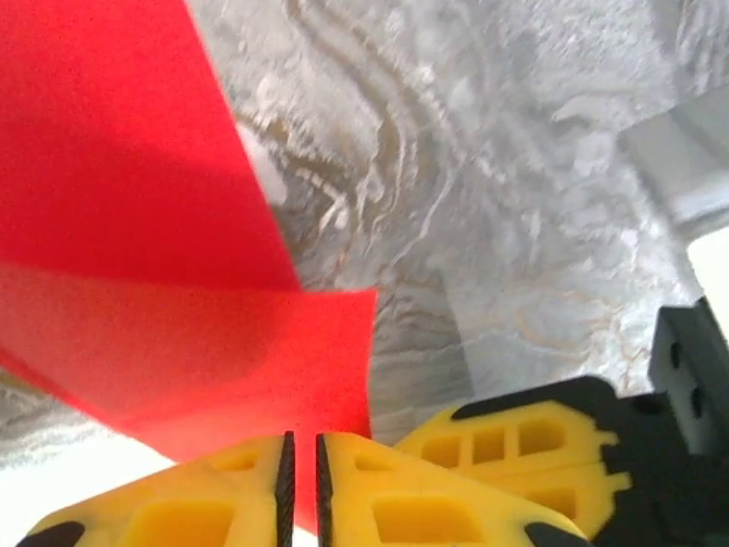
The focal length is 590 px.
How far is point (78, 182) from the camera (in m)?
0.10
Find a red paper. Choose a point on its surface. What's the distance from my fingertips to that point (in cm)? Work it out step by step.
Where the fingertips would meet: pixel (304, 465), depth ≈ 9.3 cm
Red paper: pixel (32, 176), depth ≈ 9.5 cm
Forward = object depth − fingertip depth = 9.5 − 9.3 = 0.2 cm
Right of the fingertips ≈ -4.4 cm
Down from the fingertips ≈ -4.6 cm
Total distance = √(forward² + right² + down²) = √(0.2² + (-4.4)² + (-4.6)²) = 6.4 cm
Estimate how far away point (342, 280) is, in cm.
13.8
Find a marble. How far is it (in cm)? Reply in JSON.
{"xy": [436, 54], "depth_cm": 14.5}
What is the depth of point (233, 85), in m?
0.12
